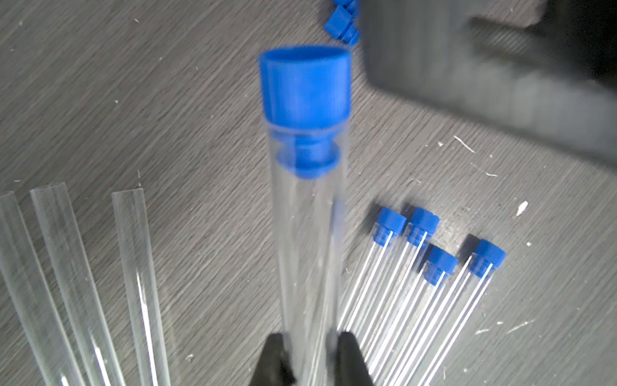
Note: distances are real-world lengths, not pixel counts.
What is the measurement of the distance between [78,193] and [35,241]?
3.4 centimetres

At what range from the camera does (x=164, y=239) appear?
185mm

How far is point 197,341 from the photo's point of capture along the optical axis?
19.1 cm

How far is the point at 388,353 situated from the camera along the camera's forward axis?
0.685ft

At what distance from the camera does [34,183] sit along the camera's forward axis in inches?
6.83

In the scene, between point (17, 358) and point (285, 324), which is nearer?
point (285, 324)

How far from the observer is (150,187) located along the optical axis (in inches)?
7.17

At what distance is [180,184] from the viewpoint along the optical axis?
0.604 feet

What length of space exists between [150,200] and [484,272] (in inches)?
7.97

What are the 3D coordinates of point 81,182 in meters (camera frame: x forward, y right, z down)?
(0.177, -0.128, -0.006)

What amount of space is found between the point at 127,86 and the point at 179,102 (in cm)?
3.0

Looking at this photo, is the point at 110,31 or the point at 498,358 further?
the point at 498,358

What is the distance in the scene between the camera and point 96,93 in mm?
175

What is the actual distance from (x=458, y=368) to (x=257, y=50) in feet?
0.745

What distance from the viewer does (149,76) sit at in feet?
0.584

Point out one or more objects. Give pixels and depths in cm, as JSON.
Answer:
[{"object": "grey desk", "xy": [37, 44], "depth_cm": 16.7}]

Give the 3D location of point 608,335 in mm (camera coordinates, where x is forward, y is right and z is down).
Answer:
(232, 207, 92)

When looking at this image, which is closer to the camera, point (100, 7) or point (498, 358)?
point (100, 7)
